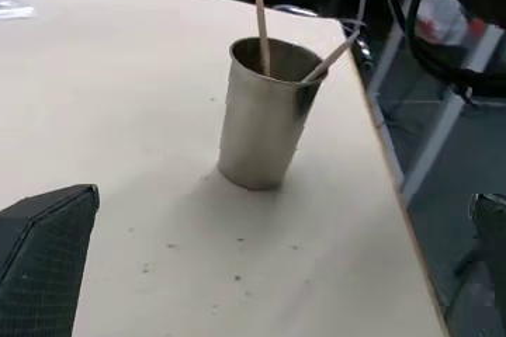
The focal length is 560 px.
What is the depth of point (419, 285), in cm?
32.6
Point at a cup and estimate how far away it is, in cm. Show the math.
Position in the image: (267, 117)
Edges: (264, 188), (280, 42)
Span in the image = sqrt((280 - 264)^2 + (188 - 42)^2) = 147 px
Real span: about 9.6 cm
Distance from the camera = focal length * real span / span in the image = 560 * 9.6 / 147 = 36.6 cm
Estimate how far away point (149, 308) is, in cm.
27.1
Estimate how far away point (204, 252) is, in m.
0.312
